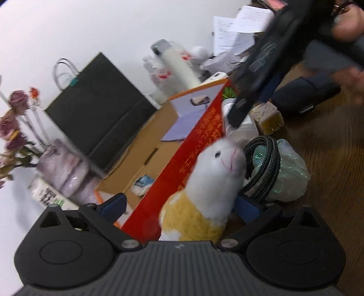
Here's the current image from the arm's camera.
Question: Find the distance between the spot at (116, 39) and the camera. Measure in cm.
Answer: roughly 50.3 cm

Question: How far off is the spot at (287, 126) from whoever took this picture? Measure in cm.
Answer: roughly 21.2 cm

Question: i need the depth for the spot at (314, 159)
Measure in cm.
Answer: roughly 15.3 cm

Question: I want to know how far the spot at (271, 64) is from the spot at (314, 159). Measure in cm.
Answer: roughly 12.5 cm

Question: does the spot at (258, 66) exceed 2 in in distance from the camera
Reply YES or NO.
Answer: YES

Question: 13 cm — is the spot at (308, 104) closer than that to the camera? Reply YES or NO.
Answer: NO

